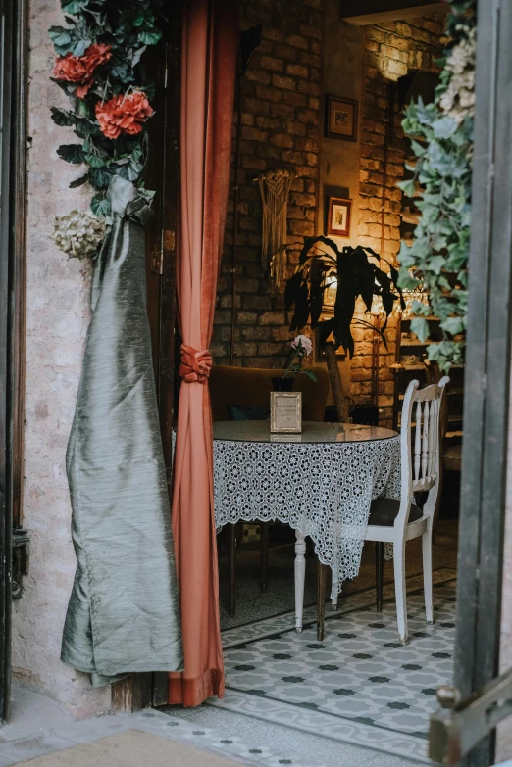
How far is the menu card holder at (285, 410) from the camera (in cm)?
494.9
